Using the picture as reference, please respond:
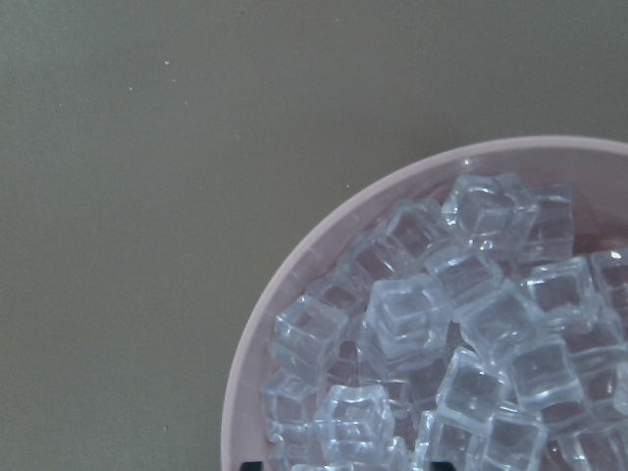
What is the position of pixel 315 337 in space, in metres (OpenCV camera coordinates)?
(0.000, 0.036, 0.168)

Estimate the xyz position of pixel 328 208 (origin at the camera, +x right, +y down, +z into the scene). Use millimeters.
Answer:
(7, -16, 241)

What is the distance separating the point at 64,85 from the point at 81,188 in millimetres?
59

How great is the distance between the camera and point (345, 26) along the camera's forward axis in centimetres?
23.8

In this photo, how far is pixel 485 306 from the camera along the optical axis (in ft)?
0.547

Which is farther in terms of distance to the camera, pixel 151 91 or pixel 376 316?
pixel 151 91

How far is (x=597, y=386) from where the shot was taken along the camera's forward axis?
0.171 m

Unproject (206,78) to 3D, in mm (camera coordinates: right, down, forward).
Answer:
(-58, -86, 247)

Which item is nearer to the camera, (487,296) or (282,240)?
(487,296)

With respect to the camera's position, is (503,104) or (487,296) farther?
(503,104)

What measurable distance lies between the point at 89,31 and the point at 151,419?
0.220 m

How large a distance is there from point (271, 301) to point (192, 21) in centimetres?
17.7

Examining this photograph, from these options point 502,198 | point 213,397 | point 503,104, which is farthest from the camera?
point 213,397

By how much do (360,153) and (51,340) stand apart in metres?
0.205

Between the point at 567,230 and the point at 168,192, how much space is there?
0.636 feet

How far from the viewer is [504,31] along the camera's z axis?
0.228m

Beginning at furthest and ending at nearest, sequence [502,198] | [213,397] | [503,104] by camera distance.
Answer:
[213,397] > [503,104] > [502,198]

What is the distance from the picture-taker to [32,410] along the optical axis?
0.868 ft

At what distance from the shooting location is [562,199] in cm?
16.2

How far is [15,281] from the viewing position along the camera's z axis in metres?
0.264

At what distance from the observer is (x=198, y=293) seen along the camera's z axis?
251 millimetres

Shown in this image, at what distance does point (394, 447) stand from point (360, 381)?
29 millimetres

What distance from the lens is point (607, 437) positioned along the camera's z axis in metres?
0.173
